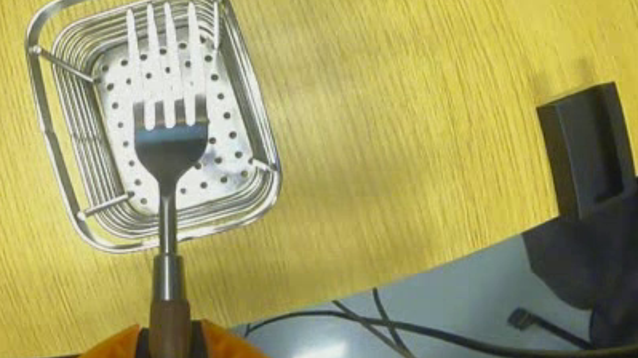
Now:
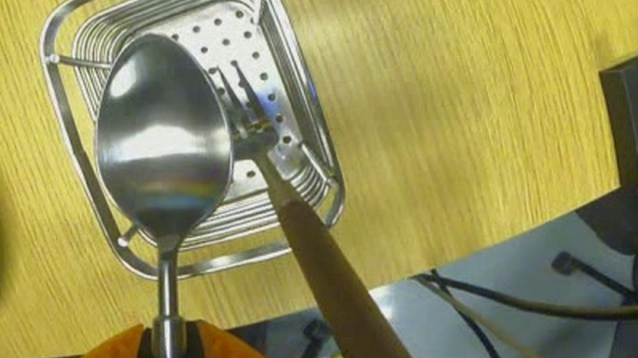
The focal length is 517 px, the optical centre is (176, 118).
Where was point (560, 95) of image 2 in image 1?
[498, 128]
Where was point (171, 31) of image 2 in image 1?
[140, 51]
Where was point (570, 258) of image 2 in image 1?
[525, 313]
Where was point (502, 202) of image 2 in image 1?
[443, 226]
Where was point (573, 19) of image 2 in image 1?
[512, 58]
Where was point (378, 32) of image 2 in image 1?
[327, 64]
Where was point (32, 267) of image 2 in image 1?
out of view
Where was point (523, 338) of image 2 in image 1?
out of view
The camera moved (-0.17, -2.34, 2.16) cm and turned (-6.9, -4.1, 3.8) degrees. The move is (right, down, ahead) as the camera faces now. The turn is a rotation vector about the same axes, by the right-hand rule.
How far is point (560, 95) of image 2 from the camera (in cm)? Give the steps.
In image 1: (498, 128)
Lens distortion: too large to triangulate
Depth by eye: about 21.7 cm
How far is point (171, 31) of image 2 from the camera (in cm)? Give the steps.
In image 1: (140, 51)
Lens distortion: too large to triangulate
Depth by eye: about 24.8 cm
